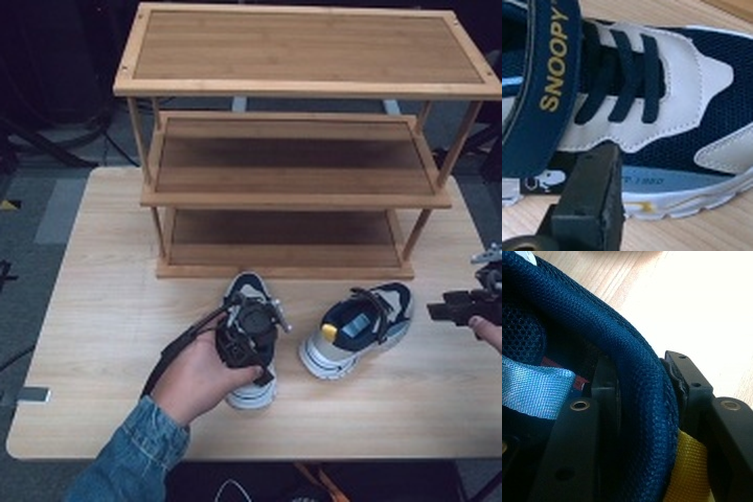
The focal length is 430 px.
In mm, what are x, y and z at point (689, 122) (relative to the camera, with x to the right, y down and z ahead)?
(27, -1, 183)

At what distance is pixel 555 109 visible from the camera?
0.528ft

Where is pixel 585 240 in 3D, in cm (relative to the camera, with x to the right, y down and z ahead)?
(-0.7, 2.0, 7.4)

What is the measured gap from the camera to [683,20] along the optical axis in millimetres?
265

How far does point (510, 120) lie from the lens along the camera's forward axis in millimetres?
158

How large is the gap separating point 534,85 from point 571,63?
0.017 m

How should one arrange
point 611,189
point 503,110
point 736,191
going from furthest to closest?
point 736,191
point 503,110
point 611,189

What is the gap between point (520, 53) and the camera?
0.206m

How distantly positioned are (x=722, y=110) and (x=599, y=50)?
0.194 feet

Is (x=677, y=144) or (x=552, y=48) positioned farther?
(x=677, y=144)

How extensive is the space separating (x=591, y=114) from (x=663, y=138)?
0.106ft

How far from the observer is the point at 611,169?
94mm

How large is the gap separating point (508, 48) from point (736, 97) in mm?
109

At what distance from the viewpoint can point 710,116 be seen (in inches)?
7.23

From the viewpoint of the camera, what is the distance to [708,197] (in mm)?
204

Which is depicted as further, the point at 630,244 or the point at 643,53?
the point at 630,244

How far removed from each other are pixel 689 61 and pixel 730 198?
73mm

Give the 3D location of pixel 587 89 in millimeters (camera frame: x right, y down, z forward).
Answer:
(-16, -14, 175)

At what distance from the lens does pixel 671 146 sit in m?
0.182

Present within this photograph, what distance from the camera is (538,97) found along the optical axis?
0.513ft

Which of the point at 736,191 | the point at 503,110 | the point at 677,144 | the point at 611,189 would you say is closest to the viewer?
the point at 611,189

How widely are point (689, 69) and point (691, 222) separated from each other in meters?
0.079

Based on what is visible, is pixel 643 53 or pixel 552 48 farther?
pixel 643 53
